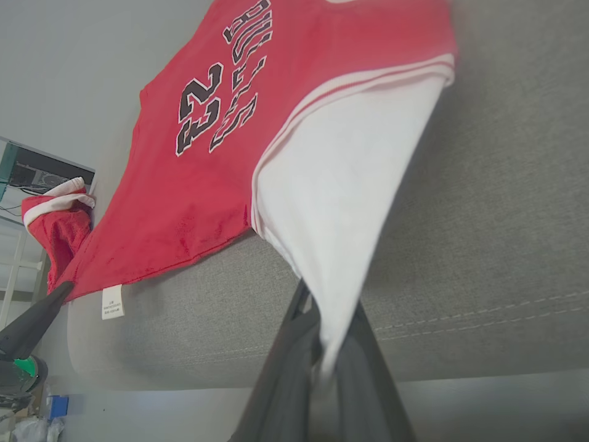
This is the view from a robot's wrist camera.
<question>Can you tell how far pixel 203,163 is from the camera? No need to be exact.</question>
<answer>26 cm</answer>
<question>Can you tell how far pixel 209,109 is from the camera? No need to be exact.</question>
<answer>28 cm</answer>
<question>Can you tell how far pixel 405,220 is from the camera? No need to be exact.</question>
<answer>14 cm</answer>
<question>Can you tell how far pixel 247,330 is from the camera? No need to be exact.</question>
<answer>21 cm</answer>
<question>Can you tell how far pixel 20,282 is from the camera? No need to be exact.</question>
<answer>246 cm</answer>
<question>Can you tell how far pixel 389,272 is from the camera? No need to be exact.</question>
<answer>14 cm</answer>
